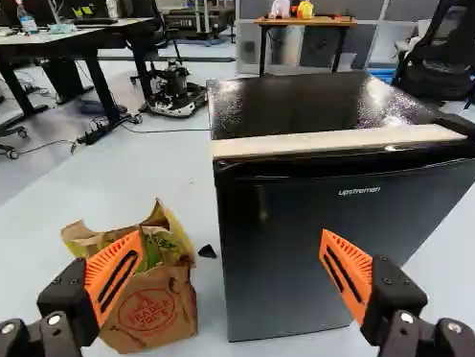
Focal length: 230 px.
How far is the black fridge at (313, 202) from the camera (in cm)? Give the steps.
Physical size ≈ 43.5 cm
Endpoints: (218, 211), (468, 189)
Size in the image = sqrt((468 - 218)^2 + (211 - 189)^2) = 251 px
Distance = focal length * physical size / size in the image = 230 * 43.5 / 251 = 39.9 cm
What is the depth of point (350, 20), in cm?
223.5
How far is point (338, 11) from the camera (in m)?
2.500
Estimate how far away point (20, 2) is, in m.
1.423
